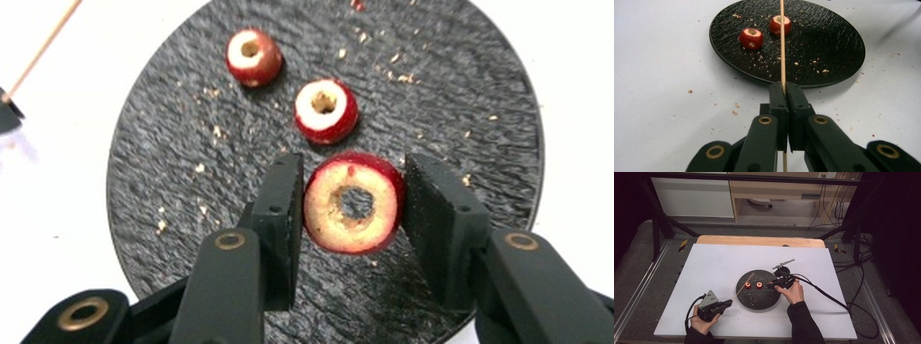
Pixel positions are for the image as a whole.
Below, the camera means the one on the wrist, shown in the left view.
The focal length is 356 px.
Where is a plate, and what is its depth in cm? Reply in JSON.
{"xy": [469, 101], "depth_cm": 16.2}
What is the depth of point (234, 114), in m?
0.195
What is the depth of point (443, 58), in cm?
17.2
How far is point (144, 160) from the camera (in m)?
0.190
